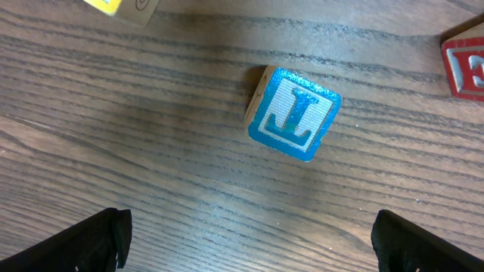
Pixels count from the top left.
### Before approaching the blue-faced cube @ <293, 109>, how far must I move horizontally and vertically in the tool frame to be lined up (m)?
In the end effector's frame, pointing the fingers straight at the blue-faced cube @ <293, 109> calls for a shift of 0.020m to the right and 0.040m up.

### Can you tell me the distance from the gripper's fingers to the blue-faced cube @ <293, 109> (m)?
About 0.049m.

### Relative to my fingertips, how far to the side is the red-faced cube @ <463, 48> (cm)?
Roughly 9.7cm to the right for the red-faced cube @ <463, 48>.

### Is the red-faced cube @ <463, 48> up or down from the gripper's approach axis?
In the gripper frame, pointing straight at the red-faced cube @ <463, 48> requires the gripper to move up.

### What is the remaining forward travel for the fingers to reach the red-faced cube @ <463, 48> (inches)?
Close to 1.6in.

